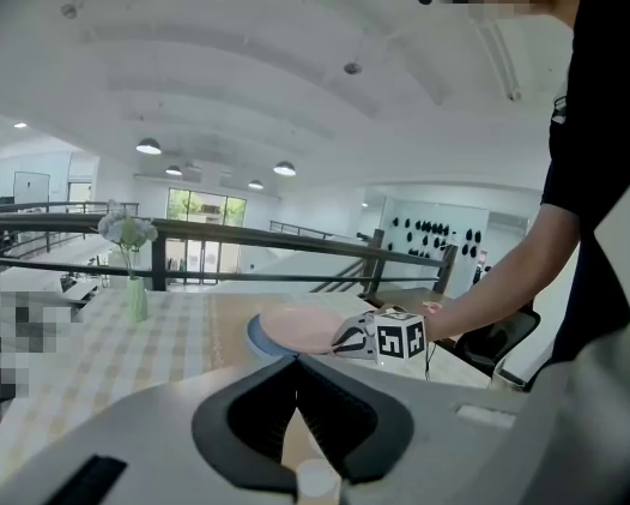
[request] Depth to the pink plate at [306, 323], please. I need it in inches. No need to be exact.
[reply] That's 19 inches.
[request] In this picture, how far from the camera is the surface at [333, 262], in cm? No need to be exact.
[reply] 291 centimeters from the camera.
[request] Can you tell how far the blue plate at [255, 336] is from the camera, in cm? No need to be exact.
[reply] It's about 44 centimeters away.
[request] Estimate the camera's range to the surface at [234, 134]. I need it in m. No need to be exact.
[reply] 3.68 meters or so.
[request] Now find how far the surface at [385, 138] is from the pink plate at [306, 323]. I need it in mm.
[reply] Best guess: 3756 millimeters.
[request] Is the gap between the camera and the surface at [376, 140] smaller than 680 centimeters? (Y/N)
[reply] Y
